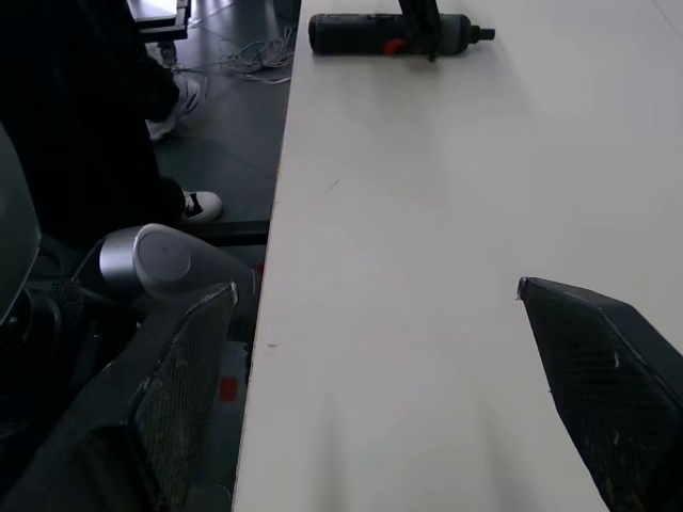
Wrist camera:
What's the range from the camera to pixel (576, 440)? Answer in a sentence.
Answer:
It's roughly 7.9 cm from the lens.
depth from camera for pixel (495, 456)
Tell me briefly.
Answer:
About 18.3 cm from the camera.
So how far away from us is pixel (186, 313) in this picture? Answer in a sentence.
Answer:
It's 7.7 cm away.
